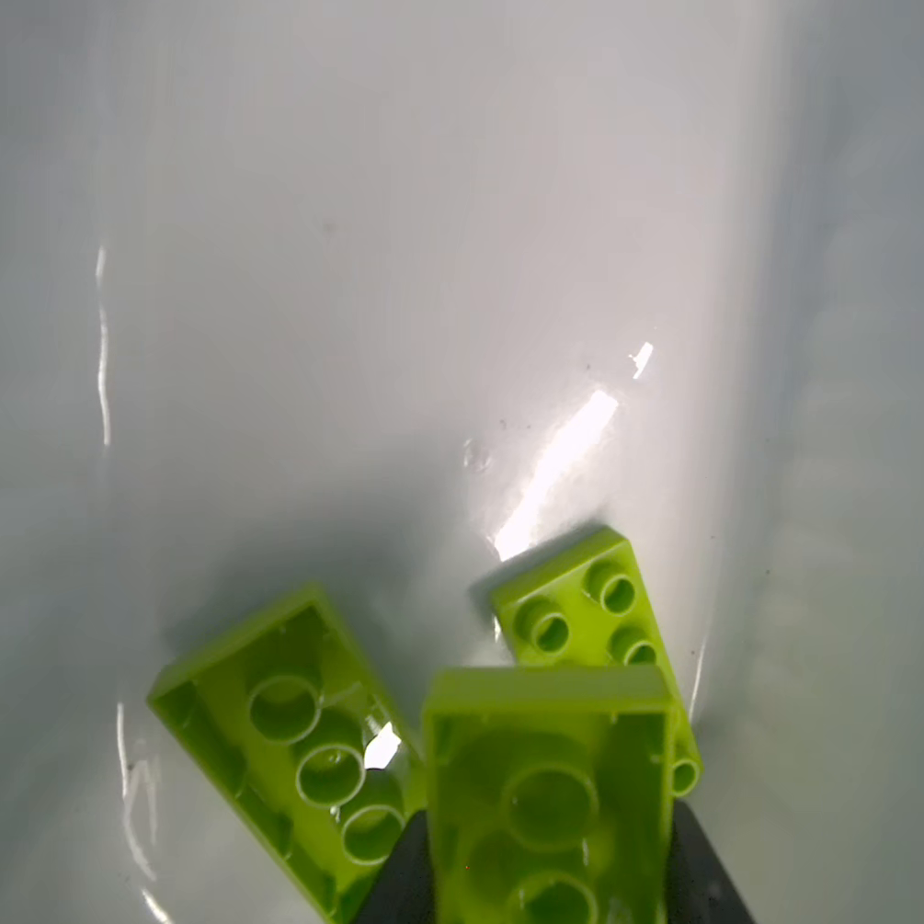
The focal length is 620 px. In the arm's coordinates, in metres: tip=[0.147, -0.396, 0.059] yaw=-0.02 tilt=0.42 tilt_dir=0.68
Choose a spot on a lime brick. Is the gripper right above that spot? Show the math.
Lime brick: at (541, 731)
Spot straight below the gripper: (542, 832)
Error right in the picture ≈ -0.004 m
Error up in the picture ≈ 0.023 m
Picture right, in the arm's axes = (cos(yaw), sin(yaw)) = (cos(-0.02), sin(-0.02)) = (1.000, -0.020)
Picture up, in the arm's axes = (-sin(yaw), cos(yaw)) = (0.020, 1.000)
Move = error right · picture right + error up · picture up = -0.004 · (1.000, -0.020) + 0.023 · (0.020, 1.000) = (-0.004, 0.023) m
New position = tip + move = (0.147, -0.396) + (-0.004, 0.023) = (0.143, -0.373) m
Distance to move = √((-0.004)² + 0.023²) = 0.023 m
Lined up (within 0.02 m)? 0.023 ≥ 0.02, so no
